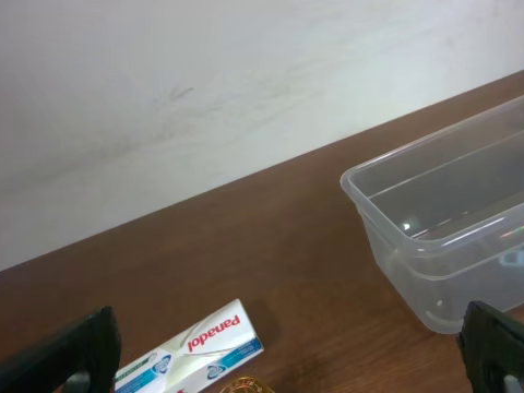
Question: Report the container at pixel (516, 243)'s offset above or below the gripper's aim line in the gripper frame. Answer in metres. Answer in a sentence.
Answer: The up/down offset of the container at pixel (516, 243) from the tool axis, in the gripper's own frame, is 0.052 metres down.

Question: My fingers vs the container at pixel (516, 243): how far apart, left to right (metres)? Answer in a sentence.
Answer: The side-to-side move that centers the gripper on the container at pixel (516, 243) is 0.142 metres right.

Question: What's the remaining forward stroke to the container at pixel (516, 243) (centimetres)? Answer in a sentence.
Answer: The container at pixel (516, 243) lies ahead of the gripper tips, along the gripper axis, by 11.7 centimetres.

